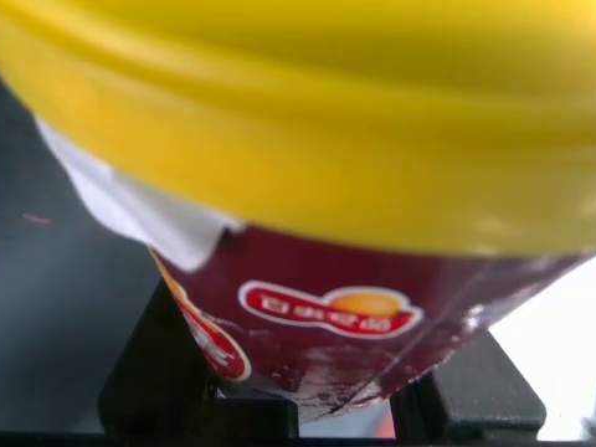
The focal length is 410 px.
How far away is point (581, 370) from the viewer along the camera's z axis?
0.331 meters

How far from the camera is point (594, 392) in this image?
1.047ft

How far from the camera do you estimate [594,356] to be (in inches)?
13.43

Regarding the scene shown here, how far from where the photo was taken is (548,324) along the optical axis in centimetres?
35.6

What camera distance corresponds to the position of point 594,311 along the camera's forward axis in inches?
14.77

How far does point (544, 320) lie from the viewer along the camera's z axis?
35.8cm

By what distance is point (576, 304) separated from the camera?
37.8cm

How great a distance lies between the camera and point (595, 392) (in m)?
0.319
